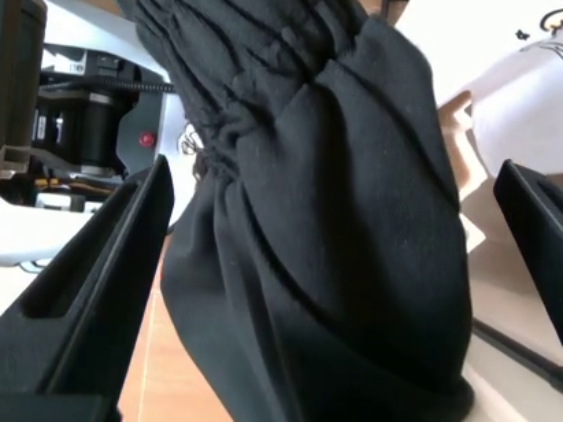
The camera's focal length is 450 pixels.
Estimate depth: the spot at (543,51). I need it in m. approximately 0.555 m
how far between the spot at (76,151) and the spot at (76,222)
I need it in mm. approximately 146 mm
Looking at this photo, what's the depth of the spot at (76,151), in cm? approximately 89.3 cm
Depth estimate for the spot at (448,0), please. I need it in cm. approximately 57.2 cm
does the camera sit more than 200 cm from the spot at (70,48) nope
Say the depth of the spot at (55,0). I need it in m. approximately 0.818 m
